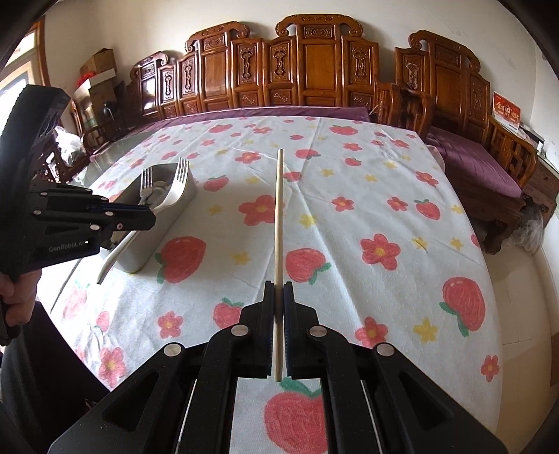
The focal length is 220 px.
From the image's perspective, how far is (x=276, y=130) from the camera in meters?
0.55

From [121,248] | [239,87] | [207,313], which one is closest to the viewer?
[121,248]

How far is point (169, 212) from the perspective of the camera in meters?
0.30

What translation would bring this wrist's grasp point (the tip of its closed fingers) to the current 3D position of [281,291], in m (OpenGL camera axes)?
(0.000, 0.006, 0.013)

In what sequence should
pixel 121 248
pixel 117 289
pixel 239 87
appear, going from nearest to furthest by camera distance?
pixel 121 248, pixel 117 289, pixel 239 87

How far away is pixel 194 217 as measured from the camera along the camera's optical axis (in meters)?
0.33

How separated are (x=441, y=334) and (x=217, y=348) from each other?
0.762 feet

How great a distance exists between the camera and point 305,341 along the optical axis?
78 mm

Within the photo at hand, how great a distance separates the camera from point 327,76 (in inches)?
38.61

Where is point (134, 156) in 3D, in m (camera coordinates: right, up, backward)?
(-0.500, 0.274, -0.589)

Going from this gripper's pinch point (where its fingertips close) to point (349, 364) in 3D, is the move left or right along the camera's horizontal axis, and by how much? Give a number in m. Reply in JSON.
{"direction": "right", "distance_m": 0.023}

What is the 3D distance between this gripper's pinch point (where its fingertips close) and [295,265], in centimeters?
12.3

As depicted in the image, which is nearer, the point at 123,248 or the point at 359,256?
the point at 123,248

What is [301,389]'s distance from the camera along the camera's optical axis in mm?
157

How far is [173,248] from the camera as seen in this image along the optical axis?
0.28 meters

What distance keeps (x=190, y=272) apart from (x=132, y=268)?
9.5 centimetres

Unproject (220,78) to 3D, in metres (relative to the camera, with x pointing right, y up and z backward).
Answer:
(-0.395, 1.071, -1.140)

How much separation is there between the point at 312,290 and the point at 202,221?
0.20 metres

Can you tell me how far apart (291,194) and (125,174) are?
1.680 feet

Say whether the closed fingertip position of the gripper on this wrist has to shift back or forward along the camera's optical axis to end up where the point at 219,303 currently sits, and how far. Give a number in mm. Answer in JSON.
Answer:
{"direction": "forward", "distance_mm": 95}

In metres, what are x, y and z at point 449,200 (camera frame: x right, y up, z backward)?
(0.323, 0.067, -0.308)

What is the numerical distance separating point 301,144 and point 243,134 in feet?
0.60

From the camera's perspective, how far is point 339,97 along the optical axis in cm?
103.6

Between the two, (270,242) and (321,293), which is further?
(270,242)

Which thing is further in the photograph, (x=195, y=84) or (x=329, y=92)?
(x=195, y=84)

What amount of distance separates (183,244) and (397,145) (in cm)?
53.8

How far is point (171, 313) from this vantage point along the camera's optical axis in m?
0.22
